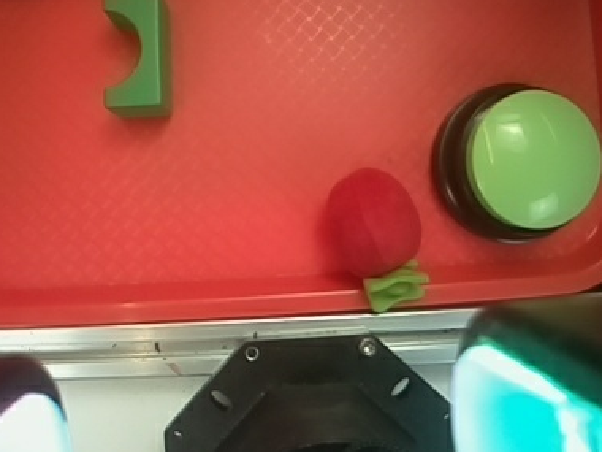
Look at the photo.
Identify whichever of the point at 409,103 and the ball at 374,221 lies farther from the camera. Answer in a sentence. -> In terms of distance to the camera, between the point at 409,103 and the ball at 374,221 the larger belongs to the point at 409,103.
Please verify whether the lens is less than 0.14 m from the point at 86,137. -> No
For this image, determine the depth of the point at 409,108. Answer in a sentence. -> The point at 409,108 appears at a camera distance of 0.295 m.
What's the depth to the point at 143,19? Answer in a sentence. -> From the viewpoint of this photo, the point at 143,19 is 0.254 m away.
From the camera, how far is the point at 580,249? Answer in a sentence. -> The point at 580,249 sits 0.301 m from the camera.
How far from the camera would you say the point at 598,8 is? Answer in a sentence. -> The distance from the camera to the point at 598,8 is 0.302 m.
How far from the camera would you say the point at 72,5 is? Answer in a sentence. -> From the lens, the point at 72,5 is about 0.276 m away.
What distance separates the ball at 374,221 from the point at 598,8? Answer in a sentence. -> Measured point to point, the ball at 374,221 and the point at 598,8 are 0.195 m apart.
